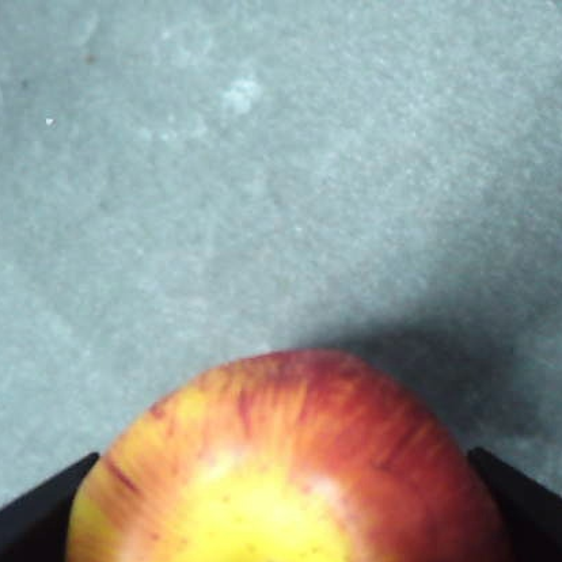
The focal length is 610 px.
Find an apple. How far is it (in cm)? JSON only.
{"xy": [288, 505], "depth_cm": 7.9}
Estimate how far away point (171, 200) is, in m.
0.153
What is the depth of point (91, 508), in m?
0.086
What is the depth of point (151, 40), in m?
0.159
